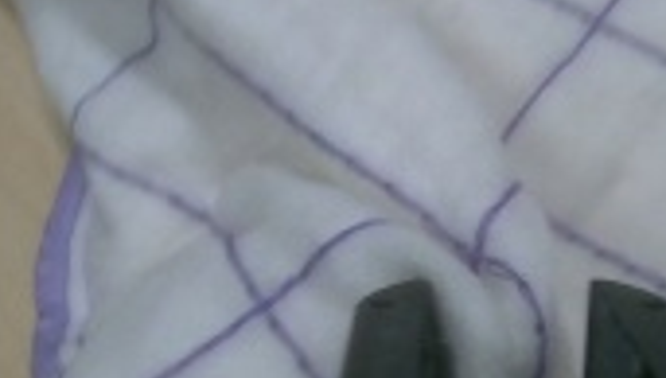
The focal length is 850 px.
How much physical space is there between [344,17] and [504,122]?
0.123 feet

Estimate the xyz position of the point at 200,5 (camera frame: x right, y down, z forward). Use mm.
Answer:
(-25, -34, 172)

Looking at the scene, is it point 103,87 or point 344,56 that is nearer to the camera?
point 344,56

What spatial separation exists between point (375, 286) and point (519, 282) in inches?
0.79

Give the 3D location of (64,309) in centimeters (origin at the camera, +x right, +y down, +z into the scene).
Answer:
(-5.1, 2.4, 16.8)

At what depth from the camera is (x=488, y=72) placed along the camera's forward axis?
7.04 inches

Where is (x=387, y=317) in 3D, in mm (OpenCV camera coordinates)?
(6, 14, 93)

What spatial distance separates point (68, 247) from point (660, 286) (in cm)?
11.5

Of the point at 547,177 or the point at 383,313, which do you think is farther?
the point at 547,177

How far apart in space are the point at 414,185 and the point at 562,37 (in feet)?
0.210

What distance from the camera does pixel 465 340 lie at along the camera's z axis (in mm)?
98

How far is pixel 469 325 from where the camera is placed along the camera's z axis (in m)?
0.099

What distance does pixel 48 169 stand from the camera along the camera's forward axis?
18.8cm

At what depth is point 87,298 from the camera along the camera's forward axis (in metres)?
0.166

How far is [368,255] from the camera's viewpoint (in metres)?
0.114

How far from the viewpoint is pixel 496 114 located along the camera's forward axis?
0.173 m

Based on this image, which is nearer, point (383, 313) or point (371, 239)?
point (383, 313)

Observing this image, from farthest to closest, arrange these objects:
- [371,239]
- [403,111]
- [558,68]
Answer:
1. [558,68]
2. [403,111]
3. [371,239]

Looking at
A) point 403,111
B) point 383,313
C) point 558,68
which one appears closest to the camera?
point 383,313

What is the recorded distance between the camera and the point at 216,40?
17.1 centimetres

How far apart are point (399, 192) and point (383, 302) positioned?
4.4 cm

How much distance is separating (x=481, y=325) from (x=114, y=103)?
111 mm

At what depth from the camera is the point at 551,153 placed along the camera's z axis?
16.6 centimetres
